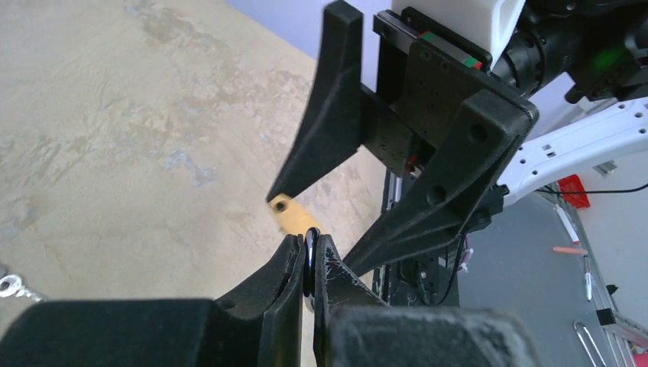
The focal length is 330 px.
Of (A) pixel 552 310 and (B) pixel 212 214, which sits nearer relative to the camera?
(B) pixel 212 214

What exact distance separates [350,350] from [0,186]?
1.238 feet

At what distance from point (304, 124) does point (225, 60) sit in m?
0.378

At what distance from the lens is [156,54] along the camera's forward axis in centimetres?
44.0

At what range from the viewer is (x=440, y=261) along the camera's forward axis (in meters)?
0.497

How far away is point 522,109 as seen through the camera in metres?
0.117

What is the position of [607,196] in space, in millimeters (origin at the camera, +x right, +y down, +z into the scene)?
(2181, 74, 2546)

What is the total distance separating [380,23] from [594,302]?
79.5cm

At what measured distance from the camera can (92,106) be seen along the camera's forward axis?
1.170 feet

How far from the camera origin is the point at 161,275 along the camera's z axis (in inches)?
12.10

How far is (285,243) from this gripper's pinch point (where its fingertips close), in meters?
0.023

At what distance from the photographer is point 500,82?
0.126 meters

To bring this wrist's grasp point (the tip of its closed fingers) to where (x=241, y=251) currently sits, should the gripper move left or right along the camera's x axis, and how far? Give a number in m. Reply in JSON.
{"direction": "left", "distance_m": 0.088}

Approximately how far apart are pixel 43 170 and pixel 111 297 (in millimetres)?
136

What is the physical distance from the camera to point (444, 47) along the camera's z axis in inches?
5.41

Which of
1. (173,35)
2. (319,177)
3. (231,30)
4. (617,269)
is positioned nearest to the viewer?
(319,177)

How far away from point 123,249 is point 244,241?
0.383 feet

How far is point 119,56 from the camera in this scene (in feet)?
1.340

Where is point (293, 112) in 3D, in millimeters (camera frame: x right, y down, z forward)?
(-55, -118, 520)

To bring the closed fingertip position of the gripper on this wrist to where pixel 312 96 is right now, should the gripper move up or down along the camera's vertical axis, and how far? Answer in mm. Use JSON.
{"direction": "up", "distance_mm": 75}

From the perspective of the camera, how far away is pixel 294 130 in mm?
501

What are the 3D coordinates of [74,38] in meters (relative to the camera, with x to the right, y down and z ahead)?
(-0.304, -0.177, 0.389)

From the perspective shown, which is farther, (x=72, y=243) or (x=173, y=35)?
(x=173, y=35)

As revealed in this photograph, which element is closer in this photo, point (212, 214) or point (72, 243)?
point (72, 243)

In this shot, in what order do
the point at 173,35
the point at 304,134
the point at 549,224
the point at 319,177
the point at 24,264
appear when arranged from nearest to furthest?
1. the point at 304,134
2. the point at 319,177
3. the point at 24,264
4. the point at 173,35
5. the point at 549,224

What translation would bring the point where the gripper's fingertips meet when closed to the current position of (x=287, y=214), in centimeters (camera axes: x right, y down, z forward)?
(-1.7, -0.9, 4.6)

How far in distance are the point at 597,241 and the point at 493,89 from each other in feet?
9.967
